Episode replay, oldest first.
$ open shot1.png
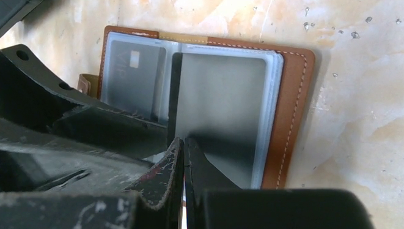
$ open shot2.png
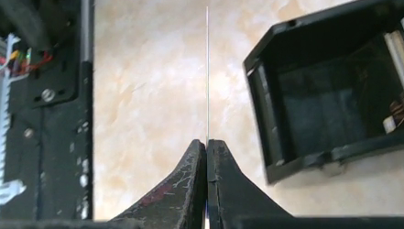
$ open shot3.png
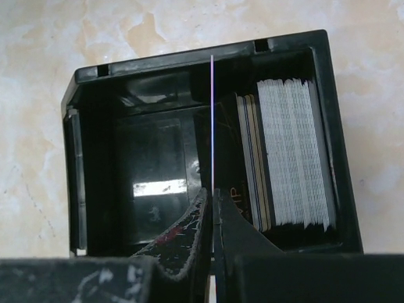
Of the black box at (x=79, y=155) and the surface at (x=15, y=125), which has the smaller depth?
the black box at (x=79, y=155)

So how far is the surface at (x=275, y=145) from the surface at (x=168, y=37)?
13.8 cm

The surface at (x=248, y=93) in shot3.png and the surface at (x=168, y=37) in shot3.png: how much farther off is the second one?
6.3 cm

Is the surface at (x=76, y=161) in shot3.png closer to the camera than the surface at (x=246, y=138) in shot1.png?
no

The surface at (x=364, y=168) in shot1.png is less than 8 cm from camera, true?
no

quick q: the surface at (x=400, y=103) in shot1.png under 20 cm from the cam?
yes

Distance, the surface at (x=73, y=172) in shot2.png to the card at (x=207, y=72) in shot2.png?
18.6 cm

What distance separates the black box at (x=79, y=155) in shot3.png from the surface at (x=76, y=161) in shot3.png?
0.5 cm

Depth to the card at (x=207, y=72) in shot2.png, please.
41.7 cm

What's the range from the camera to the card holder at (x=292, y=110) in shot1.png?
12.9 cm

